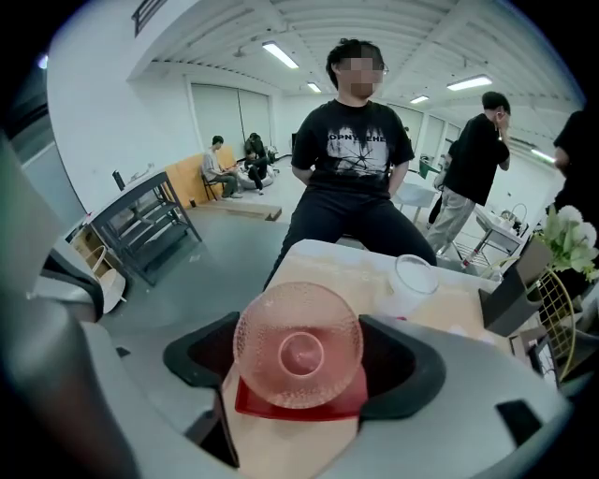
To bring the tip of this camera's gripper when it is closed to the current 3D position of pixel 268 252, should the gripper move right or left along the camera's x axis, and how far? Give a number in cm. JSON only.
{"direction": "left", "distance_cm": 27.1}

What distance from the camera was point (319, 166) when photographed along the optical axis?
57.9 cm

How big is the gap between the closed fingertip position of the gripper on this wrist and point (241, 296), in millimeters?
961

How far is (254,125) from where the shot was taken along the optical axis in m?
3.28

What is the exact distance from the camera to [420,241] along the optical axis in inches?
16.17

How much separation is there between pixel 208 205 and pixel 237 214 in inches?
34.30

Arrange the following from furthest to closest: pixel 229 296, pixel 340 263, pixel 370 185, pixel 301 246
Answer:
pixel 229 296 → pixel 370 185 → pixel 301 246 → pixel 340 263

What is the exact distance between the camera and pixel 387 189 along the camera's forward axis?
556mm

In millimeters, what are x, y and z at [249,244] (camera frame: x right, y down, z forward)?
(-478, 12, 1293)

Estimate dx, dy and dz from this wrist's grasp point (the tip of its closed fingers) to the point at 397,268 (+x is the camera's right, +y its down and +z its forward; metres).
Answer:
(0.113, -0.026, 0.029)

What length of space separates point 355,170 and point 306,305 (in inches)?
22.41

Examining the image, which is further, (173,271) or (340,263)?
(173,271)

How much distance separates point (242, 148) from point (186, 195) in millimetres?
2113

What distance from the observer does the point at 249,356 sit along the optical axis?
0.07 m

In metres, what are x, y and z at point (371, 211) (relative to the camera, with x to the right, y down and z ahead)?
(0.281, -0.125, 0.515)

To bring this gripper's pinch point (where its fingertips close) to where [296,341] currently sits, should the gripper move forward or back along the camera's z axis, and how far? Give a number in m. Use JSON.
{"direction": "back", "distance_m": 0.019}

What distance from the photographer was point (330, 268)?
0.23 meters

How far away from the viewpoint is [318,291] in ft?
0.30

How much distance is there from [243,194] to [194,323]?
2468mm

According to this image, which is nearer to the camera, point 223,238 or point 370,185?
point 370,185

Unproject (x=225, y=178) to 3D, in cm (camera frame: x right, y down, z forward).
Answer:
(-134.9, -117.8, 223.9)

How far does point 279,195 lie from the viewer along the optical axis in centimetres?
253.1

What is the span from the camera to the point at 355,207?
0.53 metres

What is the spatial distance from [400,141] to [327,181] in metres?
0.39

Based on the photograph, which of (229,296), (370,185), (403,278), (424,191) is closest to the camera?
(403,278)

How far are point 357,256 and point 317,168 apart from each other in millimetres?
506

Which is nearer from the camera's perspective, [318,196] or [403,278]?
[403,278]
